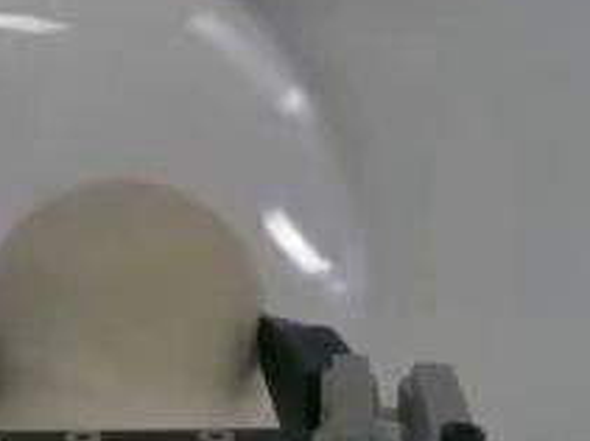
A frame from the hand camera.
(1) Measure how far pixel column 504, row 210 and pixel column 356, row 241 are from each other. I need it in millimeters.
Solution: 99 millimeters.
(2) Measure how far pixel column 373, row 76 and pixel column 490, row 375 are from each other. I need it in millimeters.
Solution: 153 millimeters.
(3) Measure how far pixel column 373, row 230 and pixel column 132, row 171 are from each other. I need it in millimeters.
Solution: 118 millimeters.
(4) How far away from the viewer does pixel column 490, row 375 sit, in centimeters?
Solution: 46.9 centimeters.
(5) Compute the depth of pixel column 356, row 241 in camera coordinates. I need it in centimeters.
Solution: 40.0 centimeters.
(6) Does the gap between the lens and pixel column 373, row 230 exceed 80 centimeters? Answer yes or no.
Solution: No.
